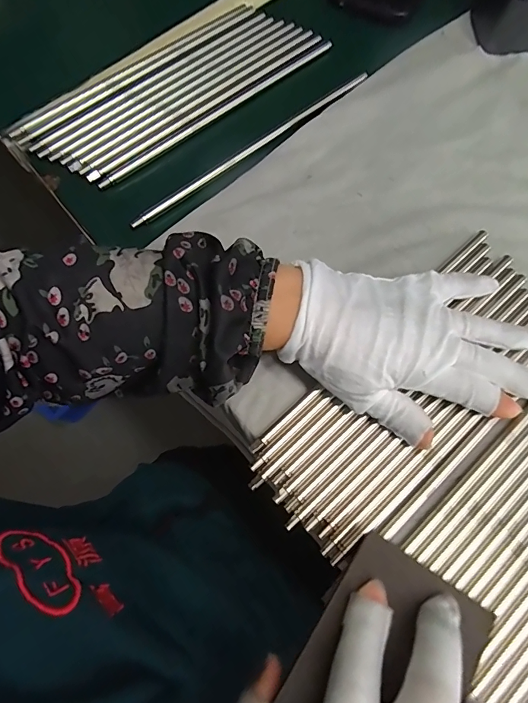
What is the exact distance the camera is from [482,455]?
0.848 ft

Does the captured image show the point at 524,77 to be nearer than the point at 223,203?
No

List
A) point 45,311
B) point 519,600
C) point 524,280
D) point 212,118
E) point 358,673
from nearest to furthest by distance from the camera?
point 358,673 → point 45,311 → point 519,600 → point 524,280 → point 212,118

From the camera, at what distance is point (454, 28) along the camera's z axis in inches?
14.32

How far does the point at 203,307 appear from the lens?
218 millimetres

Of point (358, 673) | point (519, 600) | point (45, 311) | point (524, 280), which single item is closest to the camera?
point (358, 673)

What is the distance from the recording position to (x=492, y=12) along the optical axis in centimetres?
34.0

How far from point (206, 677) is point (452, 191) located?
0.351 metres

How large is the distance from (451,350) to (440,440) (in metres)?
0.057

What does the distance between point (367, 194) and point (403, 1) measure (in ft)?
0.662

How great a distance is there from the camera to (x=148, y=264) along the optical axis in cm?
22.6

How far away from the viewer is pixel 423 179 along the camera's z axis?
0.319m

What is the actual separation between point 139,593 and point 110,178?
11.02 inches

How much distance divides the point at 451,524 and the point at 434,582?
0.161ft

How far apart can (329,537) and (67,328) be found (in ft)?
0.610

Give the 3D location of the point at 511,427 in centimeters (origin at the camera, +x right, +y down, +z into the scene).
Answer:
(15.7, 4.8, 26.4)

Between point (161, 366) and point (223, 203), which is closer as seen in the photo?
point (161, 366)

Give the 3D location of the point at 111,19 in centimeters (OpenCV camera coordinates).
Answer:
(-17.5, -38.3, 48.1)

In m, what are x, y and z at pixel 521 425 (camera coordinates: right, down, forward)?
(0.163, 0.047, 0.263)

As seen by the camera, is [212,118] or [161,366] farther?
[212,118]

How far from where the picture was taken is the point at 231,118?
33.9cm

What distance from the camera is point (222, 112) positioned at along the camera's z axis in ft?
1.098

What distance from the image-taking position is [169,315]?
0.221 metres
